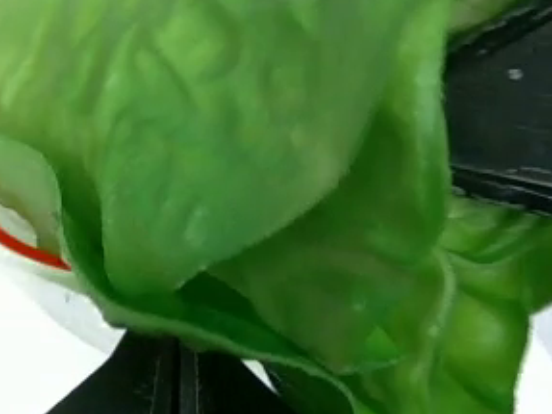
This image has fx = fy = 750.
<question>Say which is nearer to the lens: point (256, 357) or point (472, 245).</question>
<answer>point (256, 357)</answer>
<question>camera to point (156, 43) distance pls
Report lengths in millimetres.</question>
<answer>114 millimeters</answer>
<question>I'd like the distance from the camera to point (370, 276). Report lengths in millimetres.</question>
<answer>113 millimeters</answer>
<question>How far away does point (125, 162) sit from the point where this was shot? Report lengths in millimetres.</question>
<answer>108 millimeters</answer>
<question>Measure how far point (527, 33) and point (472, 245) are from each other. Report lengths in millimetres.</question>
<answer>35 millimeters</answer>
